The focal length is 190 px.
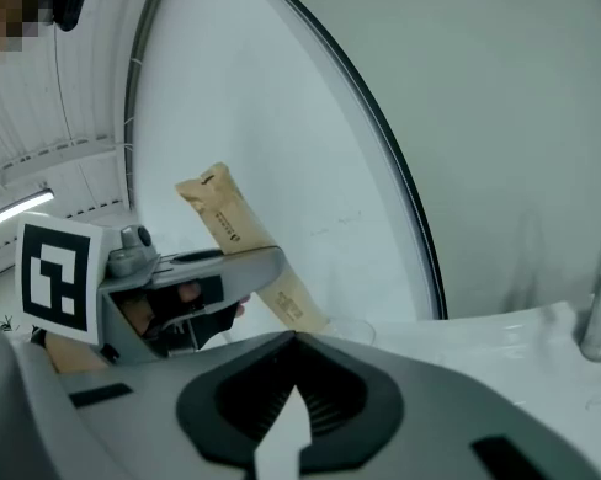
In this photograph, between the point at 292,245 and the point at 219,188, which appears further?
the point at 292,245

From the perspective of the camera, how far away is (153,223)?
1.558 metres

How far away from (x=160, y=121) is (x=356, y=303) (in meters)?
1.152

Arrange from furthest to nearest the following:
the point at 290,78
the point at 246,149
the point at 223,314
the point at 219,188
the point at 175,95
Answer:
1. the point at 175,95
2. the point at 246,149
3. the point at 290,78
4. the point at 223,314
5. the point at 219,188

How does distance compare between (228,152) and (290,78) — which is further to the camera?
(228,152)

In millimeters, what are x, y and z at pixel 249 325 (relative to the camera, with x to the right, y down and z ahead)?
(-201, 335, 677)

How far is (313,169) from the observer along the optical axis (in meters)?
0.285

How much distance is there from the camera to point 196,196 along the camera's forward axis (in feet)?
0.440

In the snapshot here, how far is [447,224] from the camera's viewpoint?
29.2 centimetres

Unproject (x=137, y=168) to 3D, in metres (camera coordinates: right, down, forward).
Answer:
(-1.787, -0.794, 1.583)

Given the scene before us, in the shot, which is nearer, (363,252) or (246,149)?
(363,252)

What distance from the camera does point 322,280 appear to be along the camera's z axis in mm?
352

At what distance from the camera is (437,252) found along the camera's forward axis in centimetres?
31.7

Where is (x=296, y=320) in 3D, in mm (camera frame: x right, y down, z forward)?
(-4, 76, 167)

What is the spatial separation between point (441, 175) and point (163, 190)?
1.286 metres

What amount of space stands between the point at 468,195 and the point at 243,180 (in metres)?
0.458

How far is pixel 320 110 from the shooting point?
0.240 m

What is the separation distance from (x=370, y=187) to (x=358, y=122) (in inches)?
4.59

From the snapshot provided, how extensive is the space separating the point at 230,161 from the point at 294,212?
8.92 inches

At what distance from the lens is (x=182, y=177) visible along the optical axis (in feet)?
2.202

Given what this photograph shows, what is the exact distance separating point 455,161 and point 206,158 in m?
0.611

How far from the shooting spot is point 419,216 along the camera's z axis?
0.324 meters

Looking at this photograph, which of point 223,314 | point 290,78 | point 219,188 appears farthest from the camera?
point 290,78
